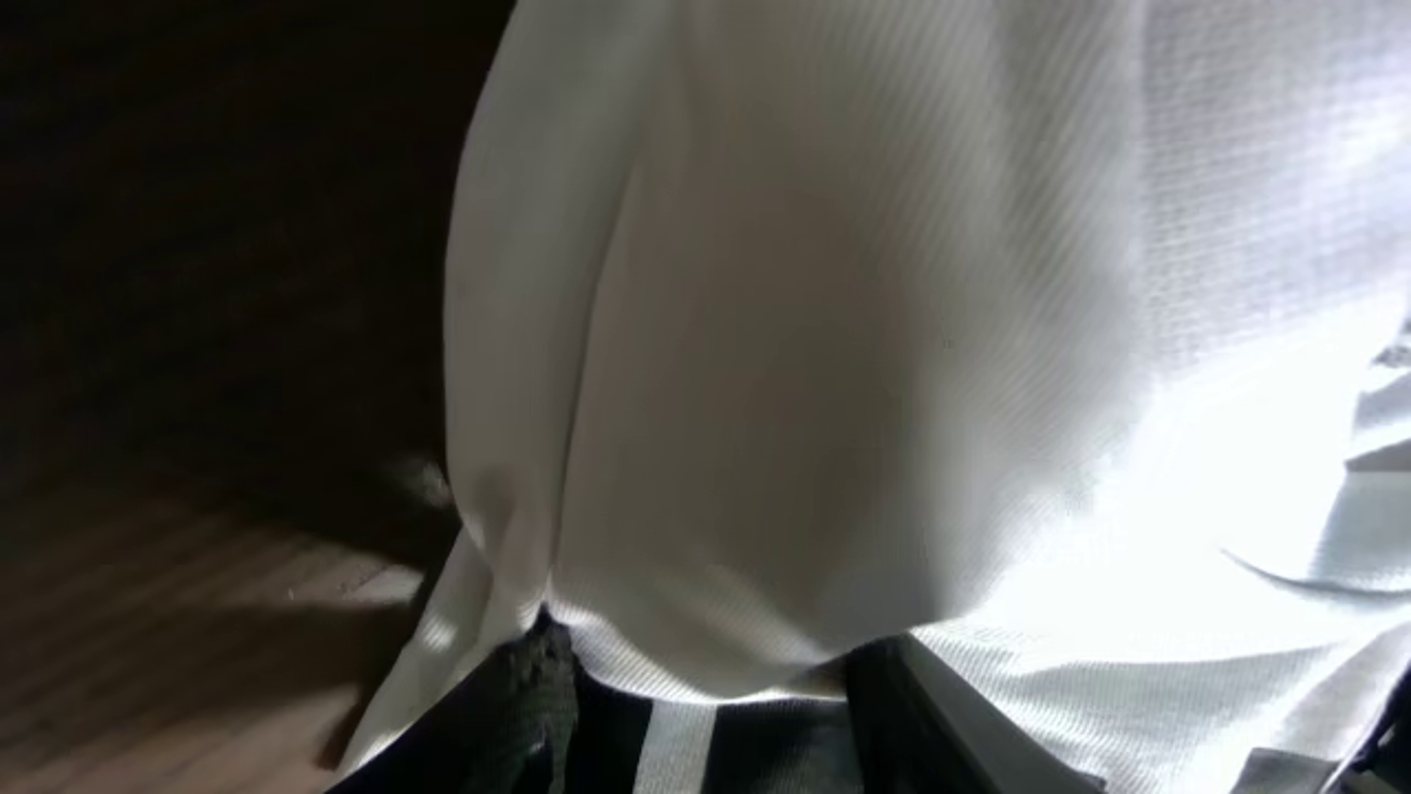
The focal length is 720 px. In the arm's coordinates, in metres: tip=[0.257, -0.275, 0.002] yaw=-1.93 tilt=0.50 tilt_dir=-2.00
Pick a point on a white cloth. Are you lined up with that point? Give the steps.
White cloth: pixel (929, 272)
Where the gripper would land: (704, 651)
Gap right in the picture ≈ 0.024 m
Gap up in the picture ≈ 0.051 m
Picture right, in the arm's axes = (cos(yaw), sin(yaw)) = (cos(-1.93), sin(-1.93)) = (-0.352, -0.936)
Picture up, in the arm's axes = (-sin(yaw), cos(yaw)) = (0.936, -0.352)
Move = gap right · picture right + gap up · picture up = 0.024 · (-0.352, -0.936) + 0.051 · (0.936, -0.352) = (0.039, -0.040) m
Goal = tip + move = (0.257, -0.275) + (0.039, -0.040) = (0.296, -0.315) m
Distance to move = √(0.039² + (-0.040)²) = 0.056 m
Lined up (within 0.02 m)? 0.056 ≥ 0.02, so no
